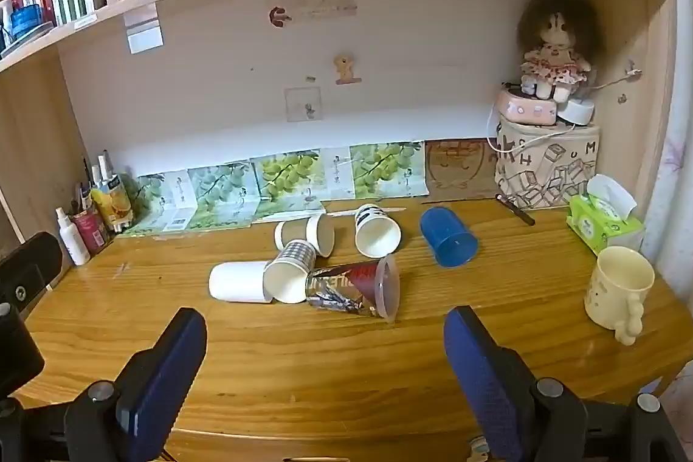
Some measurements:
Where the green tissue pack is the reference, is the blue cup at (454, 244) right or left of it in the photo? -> left
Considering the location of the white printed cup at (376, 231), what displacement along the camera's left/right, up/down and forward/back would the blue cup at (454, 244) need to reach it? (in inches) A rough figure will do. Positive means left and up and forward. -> (4, 1, 2)
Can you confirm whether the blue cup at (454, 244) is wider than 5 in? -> No.
